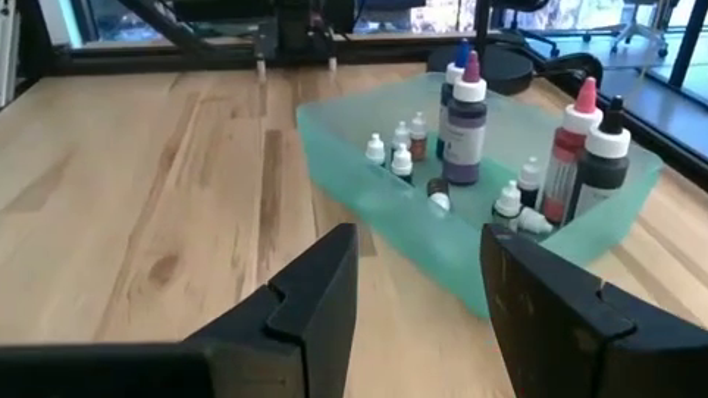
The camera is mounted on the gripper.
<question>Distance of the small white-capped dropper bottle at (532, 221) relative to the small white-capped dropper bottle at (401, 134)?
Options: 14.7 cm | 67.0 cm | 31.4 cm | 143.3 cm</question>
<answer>14.7 cm</answer>
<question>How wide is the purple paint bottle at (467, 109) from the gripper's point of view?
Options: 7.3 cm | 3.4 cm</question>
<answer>3.4 cm</answer>
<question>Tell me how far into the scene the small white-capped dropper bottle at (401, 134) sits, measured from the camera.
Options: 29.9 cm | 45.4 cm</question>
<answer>45.4 cm</answer>
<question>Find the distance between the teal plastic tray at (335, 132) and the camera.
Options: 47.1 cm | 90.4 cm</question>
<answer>47.1 cm</answer>
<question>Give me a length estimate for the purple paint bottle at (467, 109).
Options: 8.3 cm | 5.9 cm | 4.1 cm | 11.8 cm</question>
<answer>11.8 cm</answer>
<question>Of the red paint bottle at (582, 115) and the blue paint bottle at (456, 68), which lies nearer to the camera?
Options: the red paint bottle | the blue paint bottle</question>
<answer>the red paint bottle</answer>
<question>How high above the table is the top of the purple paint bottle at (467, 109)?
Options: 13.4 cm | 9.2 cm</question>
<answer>9.2 cm</answer>
